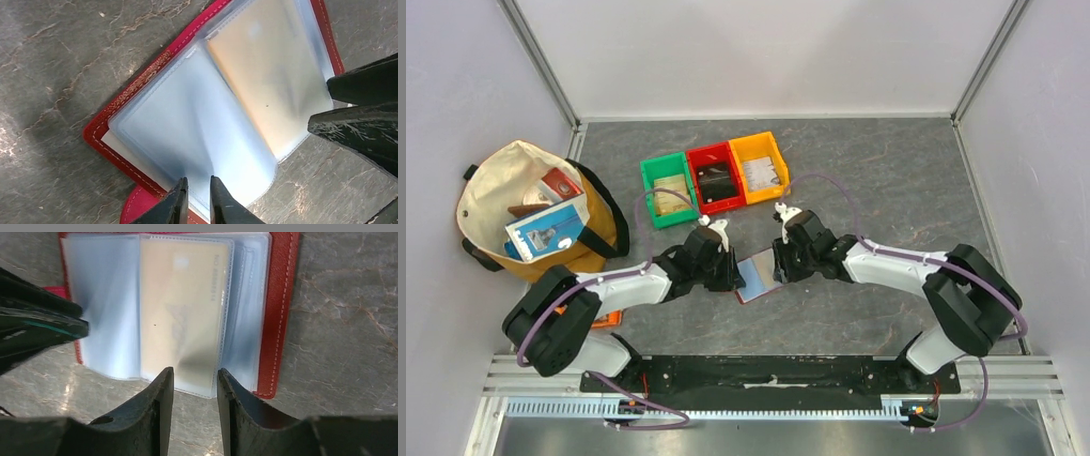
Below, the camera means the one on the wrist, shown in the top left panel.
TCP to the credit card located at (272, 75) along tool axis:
5.1 centimetres.
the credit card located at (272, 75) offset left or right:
Right: 4.3 centimetres.
